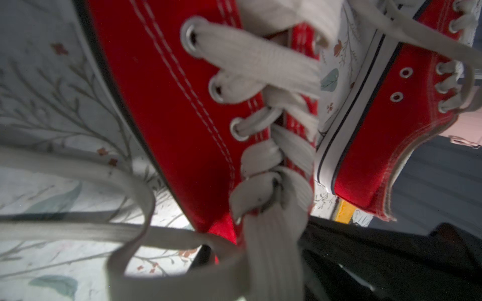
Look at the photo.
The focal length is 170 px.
<question>What's the horizontal offset of the shoe at (405, 99) from the tool tip in this view in millimetres?</question>
<answer>140 mm right</answer>
<question>Forward gap along the gripper's axis between gripper tips and the shoe at (405, 99) in millimetres?</question>
<answer>83 mm</answer>
<question>Quick one: in the hand's frame, is the shoe at (405, 99) up or down from the tool line, and how far in millimetres?</question>
<answer>60 mm up</answer>
